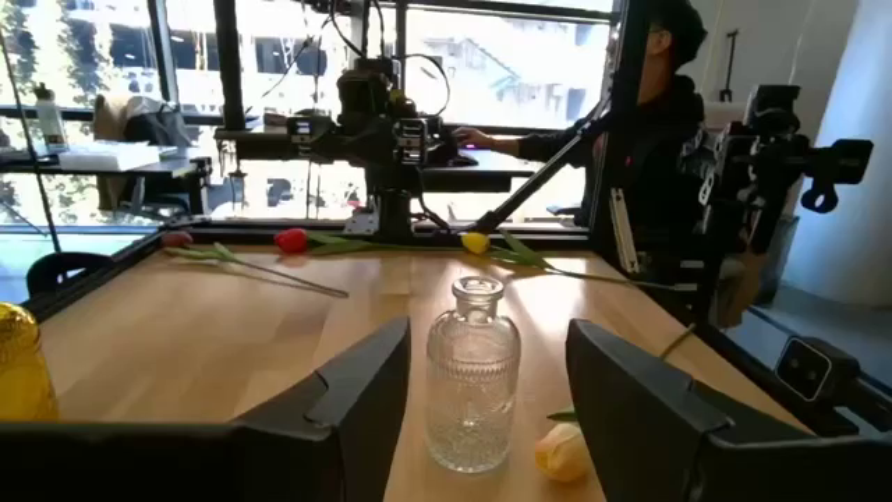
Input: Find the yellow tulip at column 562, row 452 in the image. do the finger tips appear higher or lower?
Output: Higher.
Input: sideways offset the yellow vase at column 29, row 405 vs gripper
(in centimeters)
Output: 28.8 centimeters to the left.
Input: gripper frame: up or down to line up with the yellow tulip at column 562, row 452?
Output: Down.
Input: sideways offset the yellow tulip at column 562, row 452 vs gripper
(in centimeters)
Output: 6.7 centimeters to the right.
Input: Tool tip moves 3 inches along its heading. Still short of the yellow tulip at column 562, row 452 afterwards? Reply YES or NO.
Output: YES.
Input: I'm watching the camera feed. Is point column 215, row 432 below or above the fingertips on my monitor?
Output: Below.
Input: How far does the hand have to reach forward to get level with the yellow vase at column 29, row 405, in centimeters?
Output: About 14.7 centimeters.
